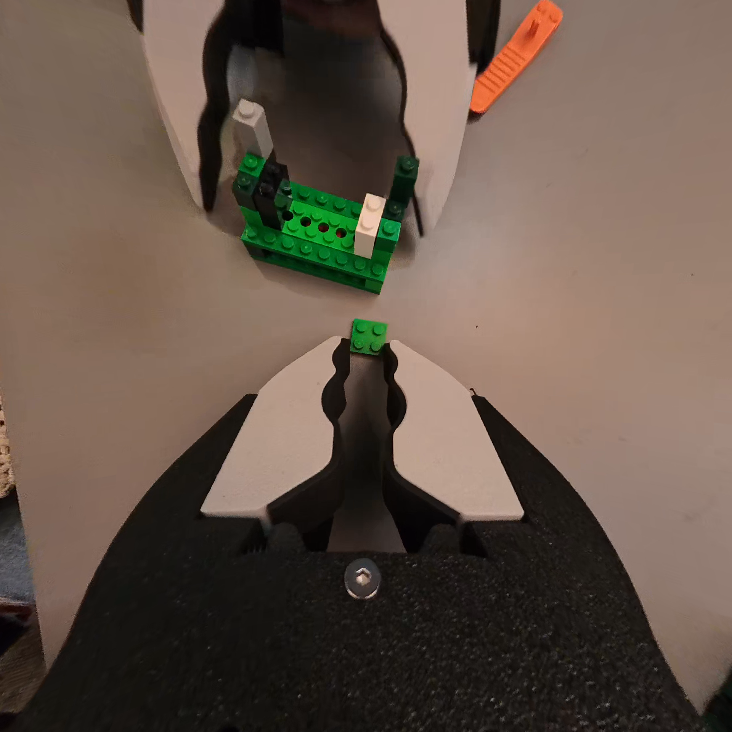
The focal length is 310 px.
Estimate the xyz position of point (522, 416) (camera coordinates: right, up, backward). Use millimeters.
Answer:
(75, -24, -147)

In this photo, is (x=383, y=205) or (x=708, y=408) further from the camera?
(x=708, y=408)

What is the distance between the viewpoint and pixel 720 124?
0.174 meters

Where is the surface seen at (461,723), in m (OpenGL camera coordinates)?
(0.011, -0.043, -0.037)

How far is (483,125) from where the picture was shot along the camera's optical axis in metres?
0.165

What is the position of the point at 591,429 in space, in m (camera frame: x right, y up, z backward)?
(0.109, -0.031, -0.148)

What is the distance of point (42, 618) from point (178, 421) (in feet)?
0.299

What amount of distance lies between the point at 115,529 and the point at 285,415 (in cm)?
10.9

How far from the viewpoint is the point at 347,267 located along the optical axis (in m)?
0.133

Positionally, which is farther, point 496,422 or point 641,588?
point 641,588

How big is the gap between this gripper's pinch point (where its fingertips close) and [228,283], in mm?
72

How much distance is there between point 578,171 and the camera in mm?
165

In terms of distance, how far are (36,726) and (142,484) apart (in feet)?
0.360

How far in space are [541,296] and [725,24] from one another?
0.689ft

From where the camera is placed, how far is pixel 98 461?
133 millimetres

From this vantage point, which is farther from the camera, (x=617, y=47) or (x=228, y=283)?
(x=617, y=47)

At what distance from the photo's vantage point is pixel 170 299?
144mm

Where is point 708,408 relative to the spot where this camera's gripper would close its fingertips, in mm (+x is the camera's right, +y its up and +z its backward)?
(170, -31, -10)

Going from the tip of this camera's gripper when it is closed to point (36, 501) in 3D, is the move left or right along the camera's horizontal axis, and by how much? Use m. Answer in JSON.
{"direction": "left", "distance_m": 0.139}

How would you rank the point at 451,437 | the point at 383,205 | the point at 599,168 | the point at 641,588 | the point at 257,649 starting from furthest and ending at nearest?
the point at 599,168
the point at 641,588
the point at 383,205
the point at 451,437
the point at 257,649

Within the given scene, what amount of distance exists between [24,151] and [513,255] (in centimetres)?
24.4

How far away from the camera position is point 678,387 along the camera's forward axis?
15.3cm

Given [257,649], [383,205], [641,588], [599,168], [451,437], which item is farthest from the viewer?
[599,168]

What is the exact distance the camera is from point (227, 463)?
7.2cm

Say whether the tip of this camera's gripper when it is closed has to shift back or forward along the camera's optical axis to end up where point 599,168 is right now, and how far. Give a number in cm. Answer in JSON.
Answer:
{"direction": "forward", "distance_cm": 2.3}

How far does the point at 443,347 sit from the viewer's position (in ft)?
0.489

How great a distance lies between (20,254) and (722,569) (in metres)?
0.357
